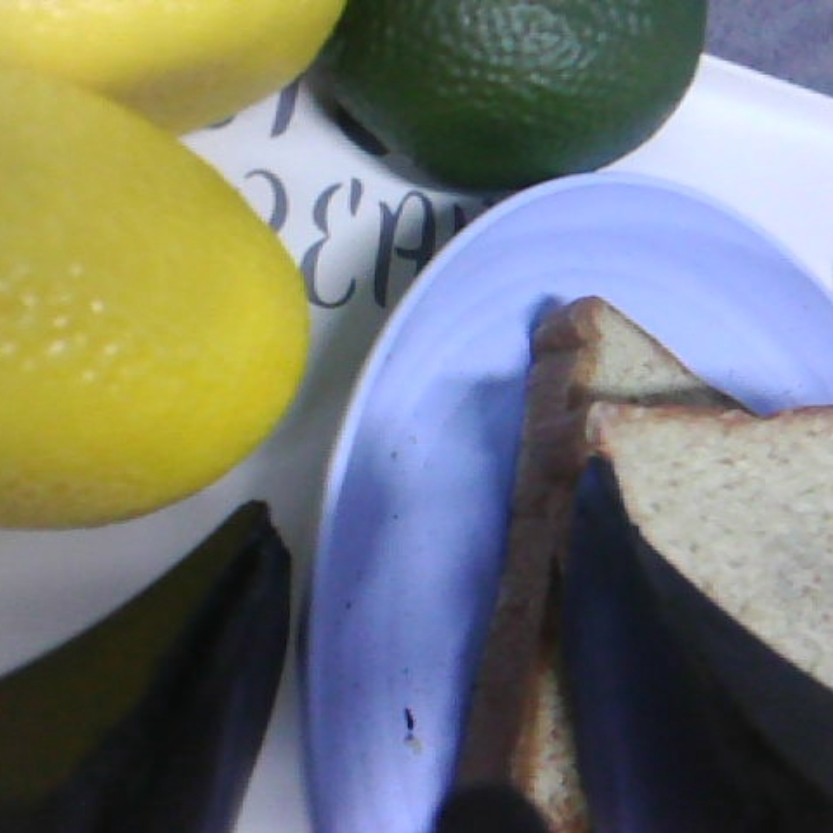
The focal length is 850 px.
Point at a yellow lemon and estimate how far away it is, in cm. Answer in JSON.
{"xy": [66, 313], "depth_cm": 8.4}
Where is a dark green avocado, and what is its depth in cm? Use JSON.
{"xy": [514, 77], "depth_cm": 16.3}
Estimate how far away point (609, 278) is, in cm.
22.5
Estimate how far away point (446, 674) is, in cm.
17.3
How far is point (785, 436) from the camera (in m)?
0.172
